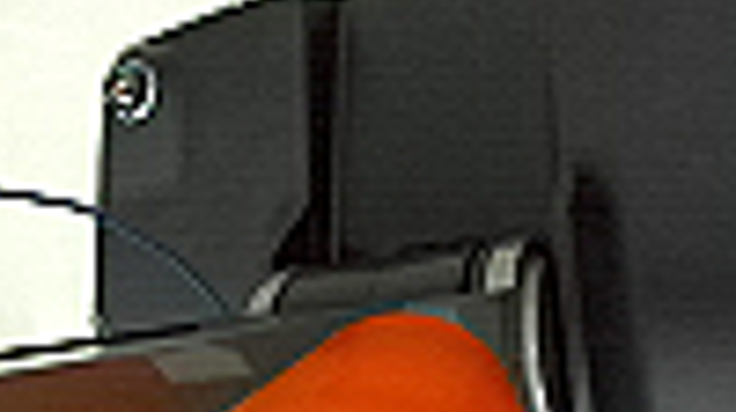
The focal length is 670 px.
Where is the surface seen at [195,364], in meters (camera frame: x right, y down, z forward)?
(-0.040, 0.038, 0.162)

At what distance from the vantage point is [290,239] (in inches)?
19.74

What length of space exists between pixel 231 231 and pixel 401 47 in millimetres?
198

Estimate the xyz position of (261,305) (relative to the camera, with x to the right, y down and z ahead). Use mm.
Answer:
(-63, 61, 412)

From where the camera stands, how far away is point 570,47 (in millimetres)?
415

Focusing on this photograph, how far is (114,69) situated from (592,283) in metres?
0.459

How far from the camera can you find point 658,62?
0.388 metres

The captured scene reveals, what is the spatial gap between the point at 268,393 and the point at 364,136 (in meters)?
0.422

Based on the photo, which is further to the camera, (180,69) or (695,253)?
(180,69)

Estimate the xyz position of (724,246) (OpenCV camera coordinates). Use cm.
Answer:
(19.8, 2.2, 34.9)

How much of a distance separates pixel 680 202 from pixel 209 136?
374 millimetres

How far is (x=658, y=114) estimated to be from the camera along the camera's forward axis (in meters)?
0.382

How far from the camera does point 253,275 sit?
20.42 inches

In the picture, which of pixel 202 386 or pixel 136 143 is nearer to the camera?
pixel 202 386

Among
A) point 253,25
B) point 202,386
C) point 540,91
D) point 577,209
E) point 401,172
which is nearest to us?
point 202,386

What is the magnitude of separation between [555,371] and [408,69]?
283 mm

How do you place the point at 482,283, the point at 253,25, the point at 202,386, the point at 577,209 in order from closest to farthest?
the point at 202,386 → the point at 482,283 → the point at 577,209 → the point at 253,25

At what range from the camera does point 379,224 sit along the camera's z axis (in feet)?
1.665

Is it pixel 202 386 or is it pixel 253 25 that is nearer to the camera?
pixel 202 386

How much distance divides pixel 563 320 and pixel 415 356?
0.713ft

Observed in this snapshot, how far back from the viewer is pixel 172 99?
0.598m

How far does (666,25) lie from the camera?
391 mm

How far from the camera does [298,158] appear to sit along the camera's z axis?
0.519 metres
